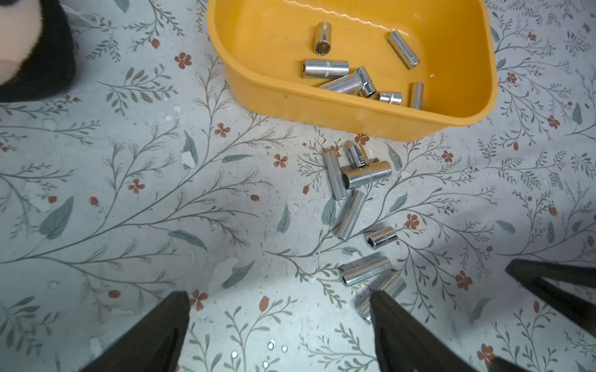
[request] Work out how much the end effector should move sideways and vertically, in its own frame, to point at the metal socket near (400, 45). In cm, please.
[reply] Right 13.4 cm, up 11.3 cm
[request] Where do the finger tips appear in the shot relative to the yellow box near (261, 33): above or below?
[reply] Below
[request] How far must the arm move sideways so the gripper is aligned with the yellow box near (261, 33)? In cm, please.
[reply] Left 2.5 cm
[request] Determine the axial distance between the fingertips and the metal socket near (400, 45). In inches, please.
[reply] 8.7 in
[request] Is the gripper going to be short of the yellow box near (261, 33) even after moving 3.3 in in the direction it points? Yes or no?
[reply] Yes
